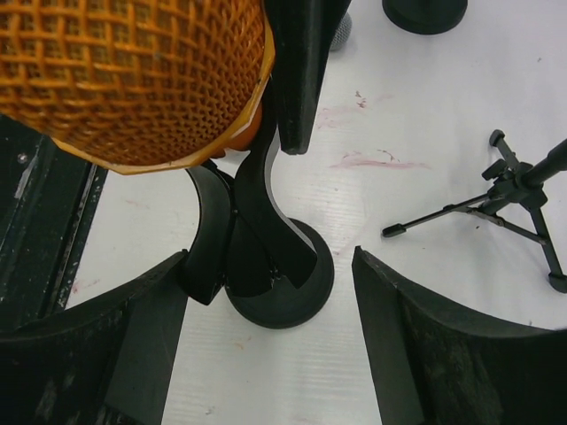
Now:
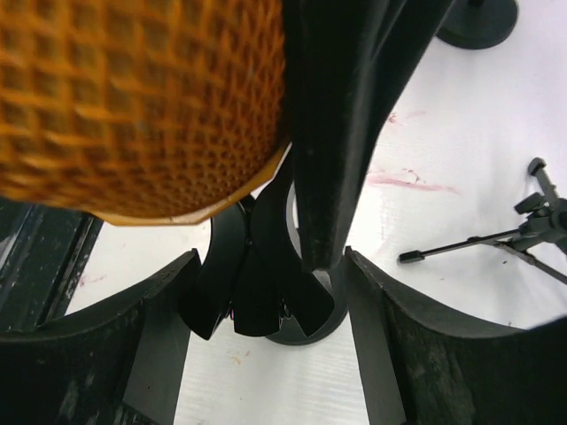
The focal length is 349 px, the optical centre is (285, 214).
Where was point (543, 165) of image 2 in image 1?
[502, 135]
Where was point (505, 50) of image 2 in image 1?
[459, 34]
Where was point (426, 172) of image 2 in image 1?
[399, 151]
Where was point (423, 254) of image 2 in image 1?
[404, 227]
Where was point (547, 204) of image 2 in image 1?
[509, 168]
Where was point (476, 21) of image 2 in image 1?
[430, 8]
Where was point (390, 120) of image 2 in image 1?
[361, 106]
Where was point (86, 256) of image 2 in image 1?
[76, 262]
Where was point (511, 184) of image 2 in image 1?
[476, 156]
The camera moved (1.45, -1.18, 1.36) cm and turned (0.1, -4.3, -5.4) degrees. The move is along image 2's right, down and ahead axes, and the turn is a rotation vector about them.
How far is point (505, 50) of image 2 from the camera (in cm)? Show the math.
Same point in image 1: (459, 34)
Lens distortion: small
With the camera's turn undone = (459, 34) rotated by (-0.1, 4.3, 5.4) degrees = (510, 46)
Parallax in x = 510 - 505 = 5 px, too small to triangulate
Depth by eye ≈ 41.9 cm
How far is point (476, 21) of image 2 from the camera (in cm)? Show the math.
Same point in image 1: (430, 8)
Lens distortion: small
With the camera's turn undone = (430, 8) rotated by (-0.1, 4.3, 5.4) degrees = (481, 17)
Parallax in x = 481 - 476 = 5 px, too small to triangulate
Depth by eye ≈ 41.9 cm
